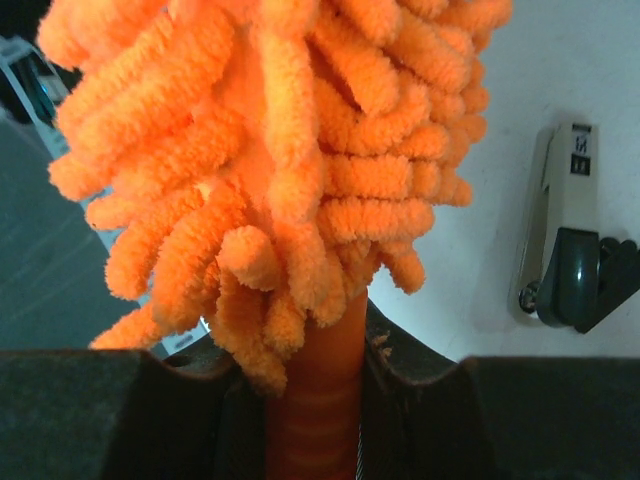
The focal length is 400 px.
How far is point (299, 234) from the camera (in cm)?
6.5
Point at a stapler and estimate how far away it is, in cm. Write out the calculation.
Location: (574, 275)
Opposite edges: (568, 326), (598, 152)
Size in pixels = sqrt((598 - 568)^2 + (326 - 152)^2) = 177 px
Actual size ≈ 12.3 cm
Distance = focal length * actual size / size in pixels = 400 * 12.3 / 177 = 27.8 cm
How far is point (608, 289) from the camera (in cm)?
29.2
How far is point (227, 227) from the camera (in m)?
0.068
